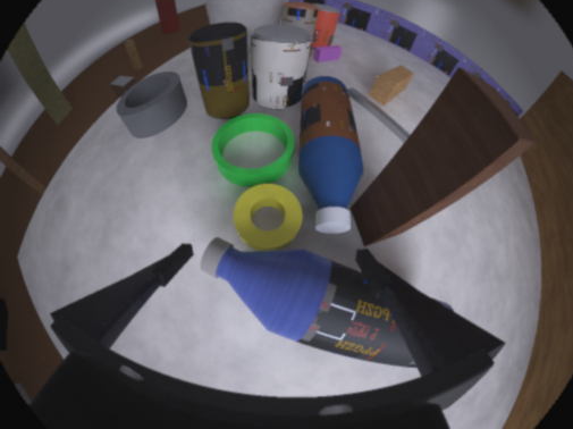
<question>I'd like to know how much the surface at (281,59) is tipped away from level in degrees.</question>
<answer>90 deg</answer>
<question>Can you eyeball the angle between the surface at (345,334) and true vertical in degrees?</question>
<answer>64 deg</answer>
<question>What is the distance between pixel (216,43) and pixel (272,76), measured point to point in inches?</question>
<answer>3.3 inches</answer>
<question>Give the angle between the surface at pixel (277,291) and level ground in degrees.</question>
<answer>27 deg</answer>
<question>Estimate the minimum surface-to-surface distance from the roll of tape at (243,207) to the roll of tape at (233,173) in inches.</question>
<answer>0.3 inches</answer>
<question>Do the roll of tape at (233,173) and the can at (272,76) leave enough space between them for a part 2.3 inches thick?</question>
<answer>nope</answer>
